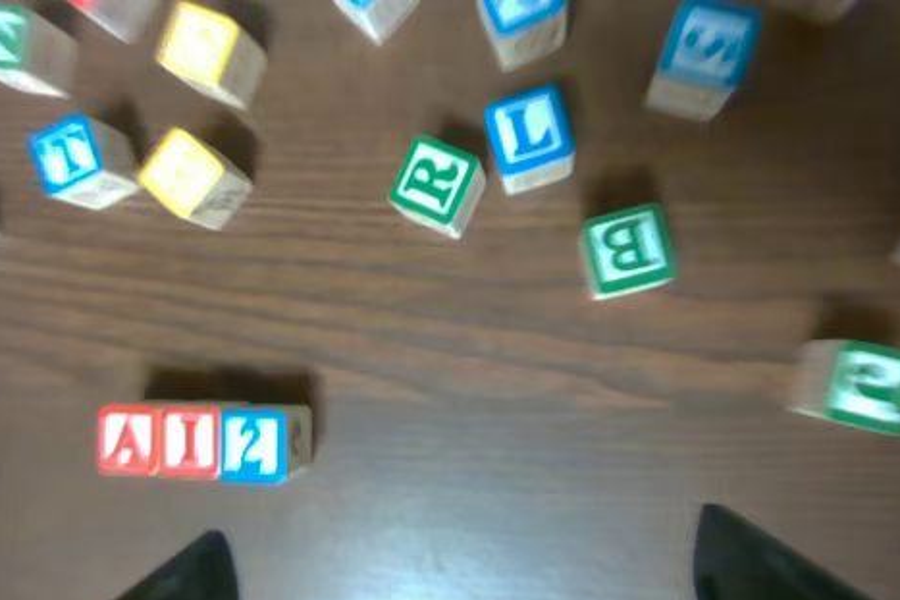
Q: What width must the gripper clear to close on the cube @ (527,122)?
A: ~3.0 centimetres.
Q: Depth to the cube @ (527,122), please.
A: ~24.9 centimetres.
